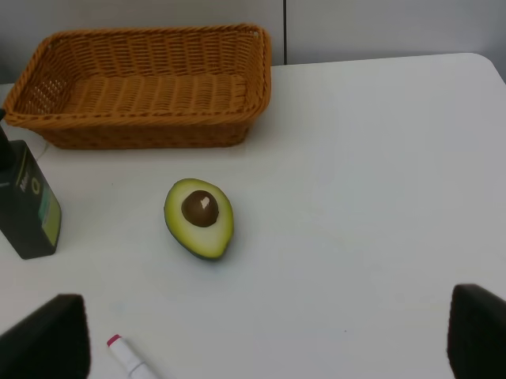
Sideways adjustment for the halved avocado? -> 51 millimetres left.
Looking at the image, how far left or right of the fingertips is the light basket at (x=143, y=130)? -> 123 millimetres left.
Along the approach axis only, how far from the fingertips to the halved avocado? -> 299 millimetres.
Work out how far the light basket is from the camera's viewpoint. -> 531 millimetres.
